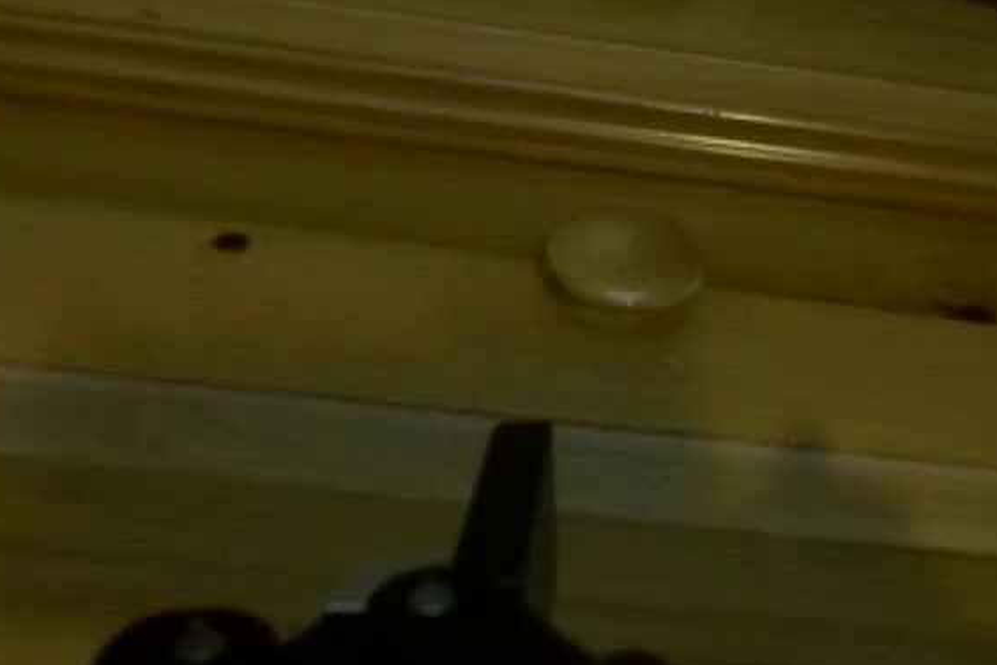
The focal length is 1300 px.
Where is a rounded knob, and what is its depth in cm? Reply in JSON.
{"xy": [621, 253], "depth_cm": 36.8}
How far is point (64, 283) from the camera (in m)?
0.34
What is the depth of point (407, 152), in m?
0.41
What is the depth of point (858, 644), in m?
0.28
